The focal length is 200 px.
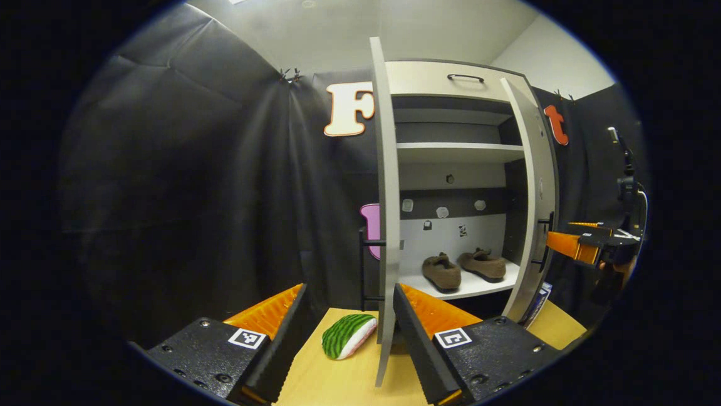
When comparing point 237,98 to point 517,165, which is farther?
point 517,165

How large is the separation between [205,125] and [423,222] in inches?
30.83

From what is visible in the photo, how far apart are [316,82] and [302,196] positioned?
627 mm

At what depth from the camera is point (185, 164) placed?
306 millimetres

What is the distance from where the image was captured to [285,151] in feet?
2.50

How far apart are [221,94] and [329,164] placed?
529mm

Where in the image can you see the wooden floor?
[339, 388]

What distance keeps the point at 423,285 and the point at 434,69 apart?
2.391ft

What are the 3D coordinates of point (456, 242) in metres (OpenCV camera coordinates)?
(0.374, 0.178, 0.706)

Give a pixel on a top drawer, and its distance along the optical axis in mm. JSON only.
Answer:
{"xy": [453, 78], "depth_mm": 414}

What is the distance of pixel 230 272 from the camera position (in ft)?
1.39

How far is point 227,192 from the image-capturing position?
0.45 metres

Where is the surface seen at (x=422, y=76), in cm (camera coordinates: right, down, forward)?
(17.4, -38.9, 42.7)

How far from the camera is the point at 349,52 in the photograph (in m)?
0.76

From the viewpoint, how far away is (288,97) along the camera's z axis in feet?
2.55

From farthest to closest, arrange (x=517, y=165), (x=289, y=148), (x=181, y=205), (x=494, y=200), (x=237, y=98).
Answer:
(x=289, y=148) > (x=494, y=200) > (x=517, y=165) > (x=237, y=98) > (x=181, y=205)

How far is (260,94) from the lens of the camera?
0.57 metres

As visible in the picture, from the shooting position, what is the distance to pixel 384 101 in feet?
0.70

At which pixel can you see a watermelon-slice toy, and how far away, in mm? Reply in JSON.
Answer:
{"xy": [347, 336], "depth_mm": 505}

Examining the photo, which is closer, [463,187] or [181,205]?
[181,205]
